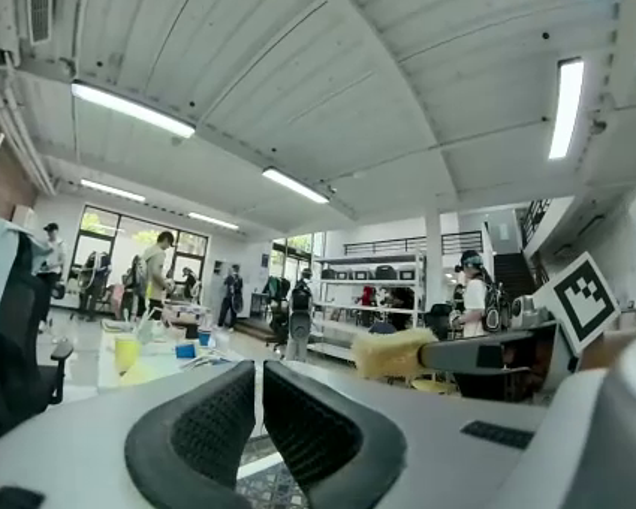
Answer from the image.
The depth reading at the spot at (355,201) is 4.23 meters.
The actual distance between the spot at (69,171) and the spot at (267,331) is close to 5.19 meters.
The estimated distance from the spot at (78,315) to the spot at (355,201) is 5.96 meters.
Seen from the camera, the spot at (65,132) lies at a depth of 1.64 meters.
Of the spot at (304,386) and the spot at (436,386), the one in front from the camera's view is the spot at (304,386).
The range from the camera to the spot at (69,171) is 2.42 meters.
